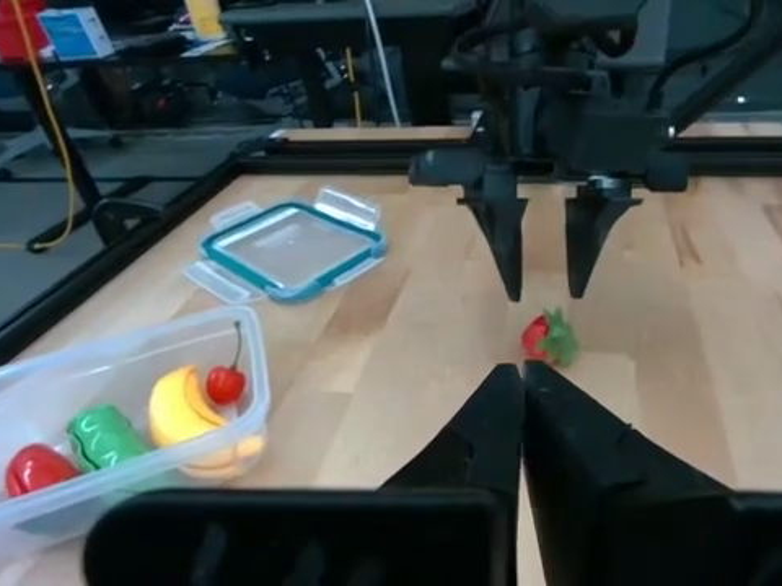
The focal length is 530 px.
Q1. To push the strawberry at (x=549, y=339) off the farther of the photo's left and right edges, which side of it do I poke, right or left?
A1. right

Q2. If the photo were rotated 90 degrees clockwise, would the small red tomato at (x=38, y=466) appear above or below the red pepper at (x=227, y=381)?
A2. above

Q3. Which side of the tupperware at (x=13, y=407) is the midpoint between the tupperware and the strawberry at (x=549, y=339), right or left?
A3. right

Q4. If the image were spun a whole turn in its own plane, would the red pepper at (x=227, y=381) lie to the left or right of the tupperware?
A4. right

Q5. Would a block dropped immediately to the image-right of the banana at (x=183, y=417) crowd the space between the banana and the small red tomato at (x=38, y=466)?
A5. no

